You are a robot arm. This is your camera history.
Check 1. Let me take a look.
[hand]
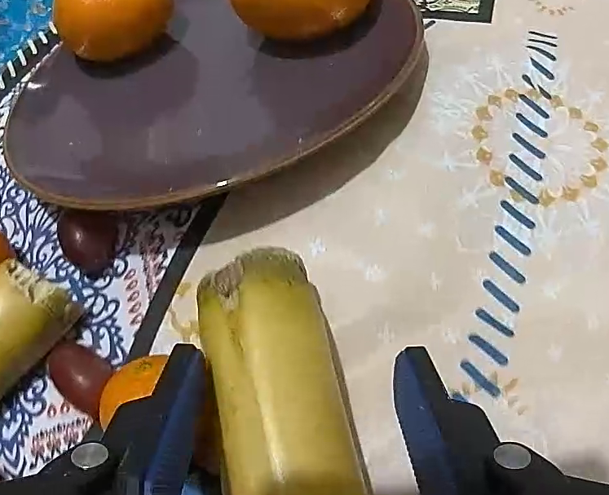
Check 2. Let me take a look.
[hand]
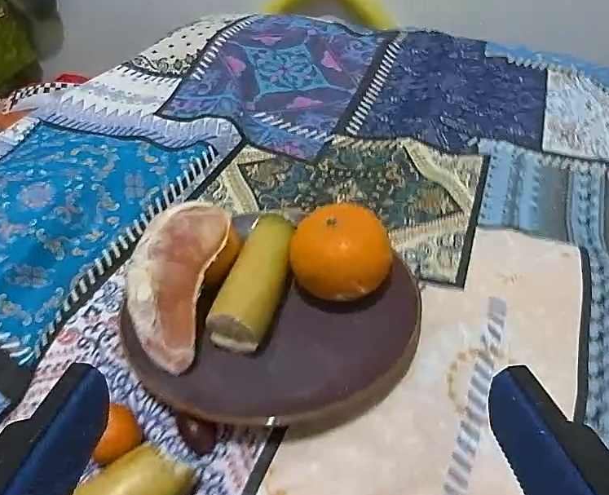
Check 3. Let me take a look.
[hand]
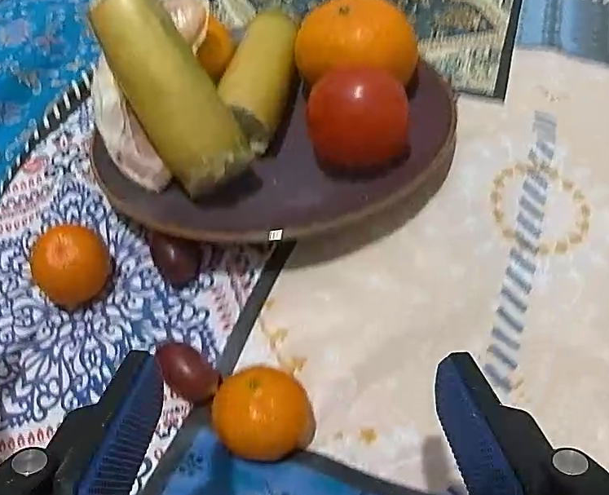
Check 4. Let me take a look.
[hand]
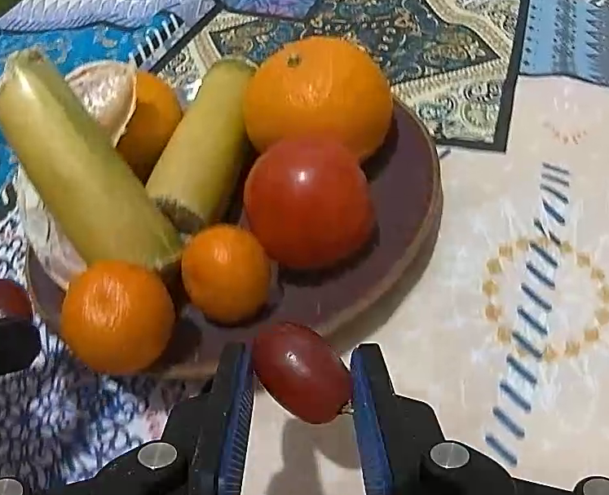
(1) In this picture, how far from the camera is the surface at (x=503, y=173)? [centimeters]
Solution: 21.8cm
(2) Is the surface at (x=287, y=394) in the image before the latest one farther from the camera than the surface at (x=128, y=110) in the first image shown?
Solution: No
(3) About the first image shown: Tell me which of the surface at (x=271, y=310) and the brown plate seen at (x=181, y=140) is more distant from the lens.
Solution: The brown plate seen at (x=181, y=140)
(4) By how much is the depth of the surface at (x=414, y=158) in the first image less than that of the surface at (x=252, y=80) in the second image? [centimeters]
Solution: 37.3cm
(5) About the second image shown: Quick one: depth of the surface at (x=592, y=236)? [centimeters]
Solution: 40.1cm
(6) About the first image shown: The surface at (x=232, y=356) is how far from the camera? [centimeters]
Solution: 11.8cm
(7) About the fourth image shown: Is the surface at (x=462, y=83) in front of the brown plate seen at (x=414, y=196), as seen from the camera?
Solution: No
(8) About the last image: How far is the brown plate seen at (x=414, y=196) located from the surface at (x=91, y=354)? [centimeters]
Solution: 13.3cm
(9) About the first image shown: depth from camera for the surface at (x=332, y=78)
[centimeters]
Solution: 19.8cm
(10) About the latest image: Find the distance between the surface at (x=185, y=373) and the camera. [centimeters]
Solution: 15.7cm
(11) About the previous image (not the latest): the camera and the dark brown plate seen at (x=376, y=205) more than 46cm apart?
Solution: No
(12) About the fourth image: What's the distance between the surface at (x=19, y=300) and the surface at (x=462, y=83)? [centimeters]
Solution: 24.7cm
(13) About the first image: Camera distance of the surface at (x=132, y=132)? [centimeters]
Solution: 20.2cm
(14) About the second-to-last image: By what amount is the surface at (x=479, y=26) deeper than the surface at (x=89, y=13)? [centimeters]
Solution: 12.5cm
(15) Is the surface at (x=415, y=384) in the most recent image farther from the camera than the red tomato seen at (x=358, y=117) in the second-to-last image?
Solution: No
